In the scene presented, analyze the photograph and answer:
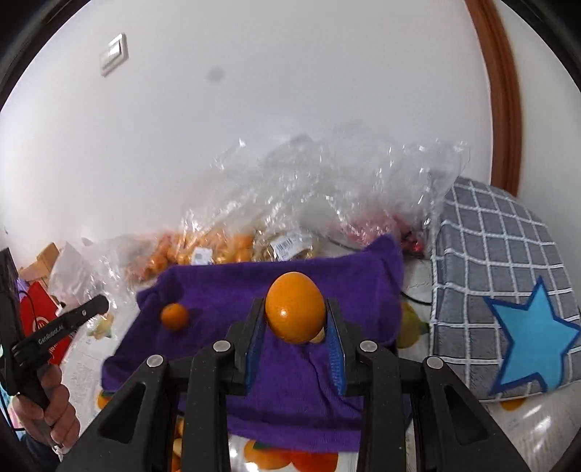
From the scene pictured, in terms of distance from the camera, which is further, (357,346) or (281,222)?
(281,222)

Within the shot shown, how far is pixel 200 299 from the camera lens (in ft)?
1.02

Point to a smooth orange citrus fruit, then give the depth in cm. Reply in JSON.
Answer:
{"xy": [295, 312], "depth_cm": 10.3}

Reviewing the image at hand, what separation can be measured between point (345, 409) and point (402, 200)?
232 mm

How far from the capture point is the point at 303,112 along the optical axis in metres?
0.34

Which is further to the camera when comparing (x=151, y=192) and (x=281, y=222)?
(x=151, y=192)

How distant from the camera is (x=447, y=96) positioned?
28.2 cm

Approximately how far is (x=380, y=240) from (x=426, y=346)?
5.63 inches

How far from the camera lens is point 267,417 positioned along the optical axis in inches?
6.26

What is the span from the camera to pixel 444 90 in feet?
0.91

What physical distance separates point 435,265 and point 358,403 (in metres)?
0.17

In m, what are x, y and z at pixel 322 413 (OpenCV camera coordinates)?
(0.024, 0.144, 0.154)

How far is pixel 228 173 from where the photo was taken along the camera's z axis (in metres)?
0.37

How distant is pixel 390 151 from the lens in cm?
22.0

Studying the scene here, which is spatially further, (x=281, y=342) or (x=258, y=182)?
(x=258, y=182)

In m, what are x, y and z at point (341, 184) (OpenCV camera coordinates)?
(0.067, -0.088, 0.307)

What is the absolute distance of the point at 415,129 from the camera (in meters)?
0.33

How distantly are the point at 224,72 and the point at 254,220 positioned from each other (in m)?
0.29
